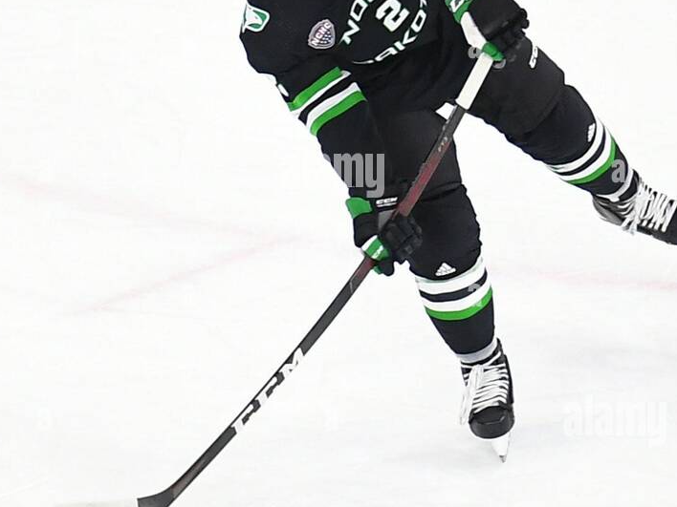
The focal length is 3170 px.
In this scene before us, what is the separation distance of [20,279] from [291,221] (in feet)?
3.39

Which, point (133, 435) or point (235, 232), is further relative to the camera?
point (235, 232)

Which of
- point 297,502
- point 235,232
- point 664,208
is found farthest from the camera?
point 235,232

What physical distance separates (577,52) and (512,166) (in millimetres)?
716

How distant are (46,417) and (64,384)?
350 mm

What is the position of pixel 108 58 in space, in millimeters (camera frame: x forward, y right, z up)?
(11077, -805, 682)

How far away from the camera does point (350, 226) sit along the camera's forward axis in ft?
32.5

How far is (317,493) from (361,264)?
52 cm

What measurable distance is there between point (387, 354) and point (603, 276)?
96 cm

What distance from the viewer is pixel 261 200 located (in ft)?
32.9

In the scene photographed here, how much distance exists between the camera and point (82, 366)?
8.30 metres

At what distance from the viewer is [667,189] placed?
9774mm

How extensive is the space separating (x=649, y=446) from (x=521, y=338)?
4.65 ft

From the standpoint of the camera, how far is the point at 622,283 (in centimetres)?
901

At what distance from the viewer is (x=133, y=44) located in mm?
11139

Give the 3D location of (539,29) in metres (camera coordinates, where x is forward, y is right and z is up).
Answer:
(10.99, 0.70, 0.78)

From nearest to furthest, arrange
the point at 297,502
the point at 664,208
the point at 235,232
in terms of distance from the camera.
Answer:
the point at 297,502 < the point at 664,208 < the point at 235,232

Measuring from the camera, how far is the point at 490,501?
666 centimetres

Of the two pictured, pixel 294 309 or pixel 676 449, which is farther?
pixel 294 309

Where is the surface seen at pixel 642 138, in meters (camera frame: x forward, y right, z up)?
(10.11, 0.97, 0.37)

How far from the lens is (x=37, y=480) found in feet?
23.3

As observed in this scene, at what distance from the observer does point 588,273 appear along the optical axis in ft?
29.9

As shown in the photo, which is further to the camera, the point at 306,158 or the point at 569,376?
the point at 306,158
